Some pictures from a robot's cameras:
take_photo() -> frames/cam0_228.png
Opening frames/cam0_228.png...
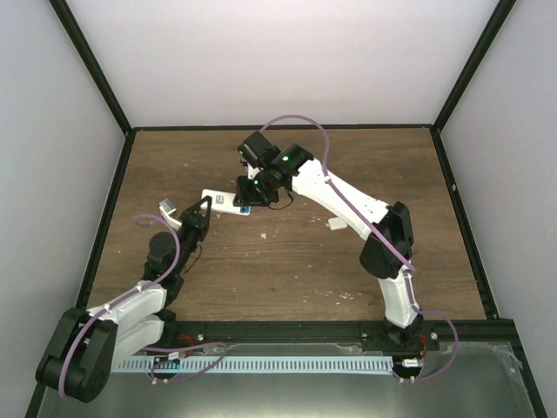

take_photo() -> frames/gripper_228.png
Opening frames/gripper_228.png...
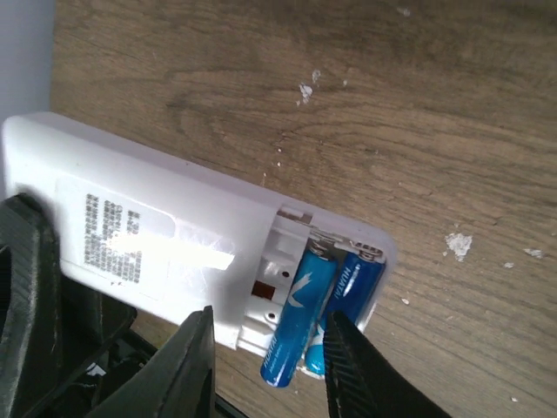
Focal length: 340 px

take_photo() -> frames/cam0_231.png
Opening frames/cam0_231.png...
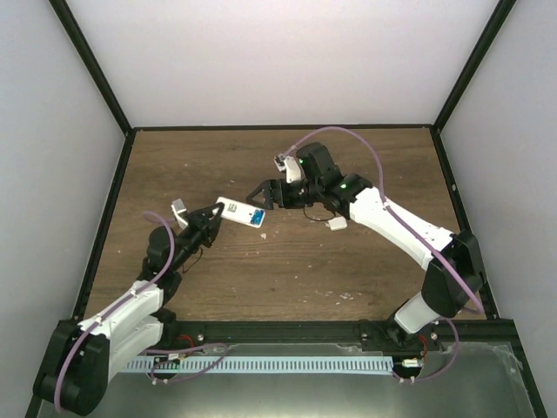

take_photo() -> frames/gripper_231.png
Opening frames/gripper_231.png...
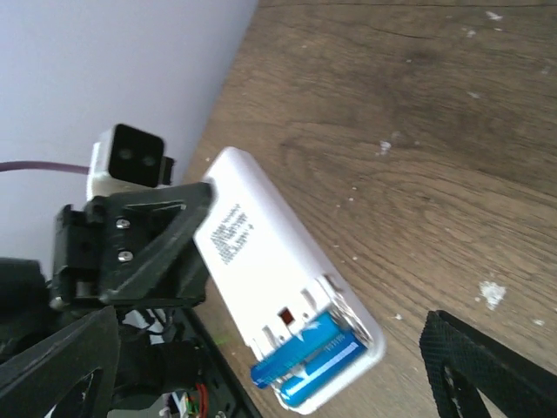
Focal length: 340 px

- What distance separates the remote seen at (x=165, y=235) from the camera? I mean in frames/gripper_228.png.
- approx. 10.0 centimetres
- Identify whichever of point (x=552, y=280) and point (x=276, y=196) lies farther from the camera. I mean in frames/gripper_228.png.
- point (x=552, y=280)
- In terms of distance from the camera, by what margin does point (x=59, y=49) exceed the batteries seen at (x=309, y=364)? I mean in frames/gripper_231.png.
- approx. 34.9 centimetres
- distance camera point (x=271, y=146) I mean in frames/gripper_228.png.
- approx. 29.4 centimetres
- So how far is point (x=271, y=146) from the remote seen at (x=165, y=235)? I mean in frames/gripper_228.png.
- approx. 20.6 centimetres
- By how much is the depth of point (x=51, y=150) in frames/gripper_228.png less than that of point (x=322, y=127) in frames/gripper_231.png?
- 30.3 centimetres
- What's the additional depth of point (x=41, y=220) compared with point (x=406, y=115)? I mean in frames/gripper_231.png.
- approx. 24.1 centimetres
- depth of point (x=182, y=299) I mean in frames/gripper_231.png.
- approx. 22.5 centimetres
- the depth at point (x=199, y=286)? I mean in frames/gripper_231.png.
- approx. 22.3 centimetres
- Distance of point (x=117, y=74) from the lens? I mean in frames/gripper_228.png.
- approx. 36.8 centimetres
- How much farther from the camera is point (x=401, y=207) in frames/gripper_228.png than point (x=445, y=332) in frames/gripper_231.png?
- 17.0 centimetres
